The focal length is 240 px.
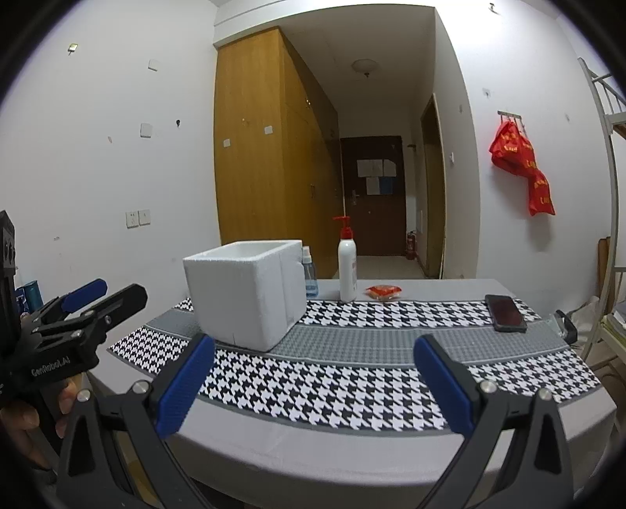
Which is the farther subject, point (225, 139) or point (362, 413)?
point (225, 139)

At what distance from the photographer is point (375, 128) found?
3.450 m

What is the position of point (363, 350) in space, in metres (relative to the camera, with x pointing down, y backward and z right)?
(0.138, -0.373, 0.082)

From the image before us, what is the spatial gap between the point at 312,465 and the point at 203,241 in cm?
168.3

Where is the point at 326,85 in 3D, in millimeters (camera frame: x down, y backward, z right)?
(-2392, -2523, 177)

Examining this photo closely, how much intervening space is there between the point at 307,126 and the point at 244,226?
1.163 m

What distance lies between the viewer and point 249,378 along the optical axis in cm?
31.9

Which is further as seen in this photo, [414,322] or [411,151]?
[411,151]

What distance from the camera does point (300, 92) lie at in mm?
1770

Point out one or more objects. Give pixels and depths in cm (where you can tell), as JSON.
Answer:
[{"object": "white pump bottle", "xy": [347, 266], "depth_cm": 53.8}, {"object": "black phone", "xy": [506, 313], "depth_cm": 37.6}, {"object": "white foam box", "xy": [247, 296], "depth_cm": 35.0}, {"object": "small blue spray bottle", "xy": [310, 272]}, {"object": "houndstooth cloth", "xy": [352, 388], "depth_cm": 28.8}, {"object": "small red soft packet", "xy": [384, 292], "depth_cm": 54.6}]

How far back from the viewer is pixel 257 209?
166.0 cm

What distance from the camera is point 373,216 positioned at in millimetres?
3877

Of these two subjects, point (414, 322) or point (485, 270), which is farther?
point (485, 270)

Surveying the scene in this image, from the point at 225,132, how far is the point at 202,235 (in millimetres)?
820

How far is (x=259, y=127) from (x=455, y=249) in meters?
1.775

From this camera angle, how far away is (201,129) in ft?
4.702

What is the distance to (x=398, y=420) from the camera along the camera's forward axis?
22.2 centimetres

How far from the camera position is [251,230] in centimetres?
172.1
